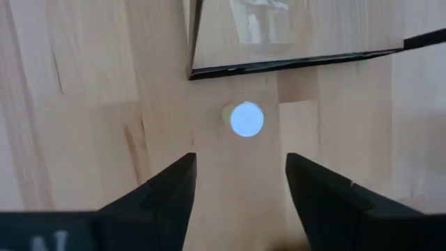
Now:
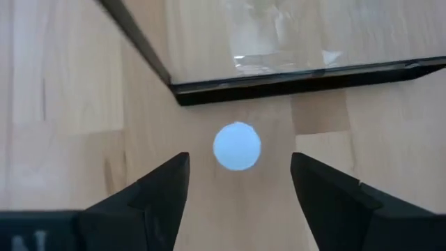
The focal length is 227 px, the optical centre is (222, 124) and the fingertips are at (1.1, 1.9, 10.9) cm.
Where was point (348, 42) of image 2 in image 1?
[327, 35]
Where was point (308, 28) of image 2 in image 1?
[299, 22]
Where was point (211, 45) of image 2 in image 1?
[222, 36]
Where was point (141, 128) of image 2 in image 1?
[155, 99]
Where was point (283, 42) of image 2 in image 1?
[280, 35]
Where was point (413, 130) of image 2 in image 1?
[362, 98]
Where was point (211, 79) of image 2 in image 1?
[222, 65]
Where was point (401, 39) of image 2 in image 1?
[363, 34]
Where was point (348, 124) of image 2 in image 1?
[317, 93]
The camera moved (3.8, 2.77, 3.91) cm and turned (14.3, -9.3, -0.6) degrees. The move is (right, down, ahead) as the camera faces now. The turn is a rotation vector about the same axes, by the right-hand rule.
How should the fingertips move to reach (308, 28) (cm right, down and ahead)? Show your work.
Match in image 1: (299, 22)
Lens distortion: small
With the camera's turn undone = (299, 22) rotated by (-14.3, 9.3, 0.6) degrees = (336, 81)
Shift in y = 81 - 28 = 53 px
Pixels from centre = 81 - 124 = -43 px
Depth = (focal length * move down - pixels from centre * move ahead) / shift = (227 * 2.77 - (-43) * 3.91) / 53 = (628.79 - (-168.13)) / 53 = 796.92 / 53 = 15.0 cm
Right of the camera ≈ 5.8 cm
Down from the camera ≈ -6.5 cm
From the fingertips = (right, down, depth) - fingertips = (5.8, -6.5, 15.0) - (1.1, 1.9, 10.9) = (4.7, -8.4, 4.1) cm
Between the fingers? no
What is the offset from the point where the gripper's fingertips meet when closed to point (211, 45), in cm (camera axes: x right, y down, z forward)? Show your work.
Match in image 1: (222, 36)
Lens distortion: small
With the camera's turn undone = (222, 36) rotated by (-14.3, 9.3, 0.6) degrees = (259, 96)
Shift in y = 96 - 45 = 51 px
Pixels from centre = 96 - 124 = -28 px
Depth = (focal length * move down - pixels from centre * move ahead) / shift = (227 * 2.77 - (-28) * 3.91) / 51 = (628.79 - (-109.48)) / 51 = 738.27 / 51 = 14.5 cm
Right of the camera = (x - centre x) * depth / focal length = (211 - 222) * 14.5 / 227 = -0.7 cm
Down from the camera = (y - centre y) * depth / focal length = (45 - 124) * 14.5 / 227 = -5.0 cm
From the fingertips = (right, down, depth) - fingertips = (-0.7, -5.0, 14.5) - (1.1, 1.9, 10.9) = (-1.8, -6.9, 3.6) cm
Between the fingers? no
